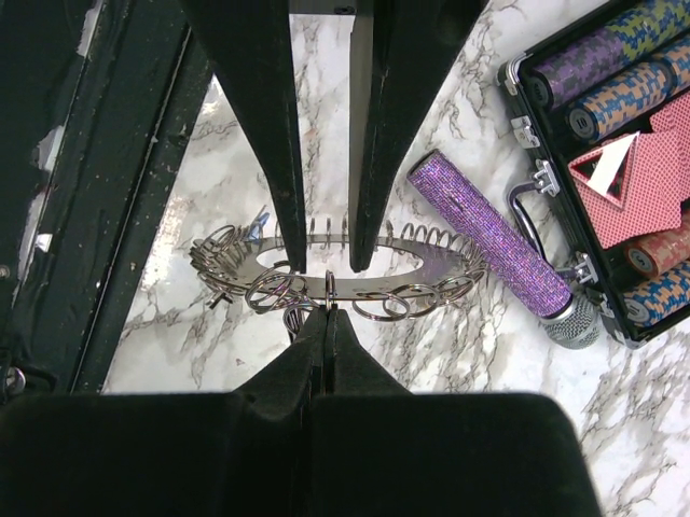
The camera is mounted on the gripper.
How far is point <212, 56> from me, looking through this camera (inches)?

3.1

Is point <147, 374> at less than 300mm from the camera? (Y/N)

N

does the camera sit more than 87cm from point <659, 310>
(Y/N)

N

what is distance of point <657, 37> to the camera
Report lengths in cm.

33.8

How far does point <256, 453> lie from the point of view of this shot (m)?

0.046

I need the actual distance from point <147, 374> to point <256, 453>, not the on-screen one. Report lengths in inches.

15.7

